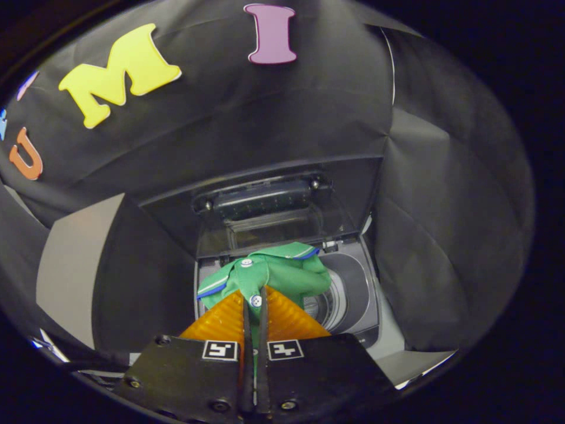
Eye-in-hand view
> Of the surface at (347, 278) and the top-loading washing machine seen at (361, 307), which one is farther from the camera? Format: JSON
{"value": "surface at (347, 278)"}
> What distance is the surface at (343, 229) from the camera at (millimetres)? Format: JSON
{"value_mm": 387}
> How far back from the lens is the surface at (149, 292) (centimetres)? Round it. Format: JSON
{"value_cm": 23}
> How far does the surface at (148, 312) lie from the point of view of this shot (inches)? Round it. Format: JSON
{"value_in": 8}
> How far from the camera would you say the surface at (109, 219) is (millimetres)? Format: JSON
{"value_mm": 201}
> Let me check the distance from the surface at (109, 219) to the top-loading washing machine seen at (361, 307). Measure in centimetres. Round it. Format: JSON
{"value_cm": 48}
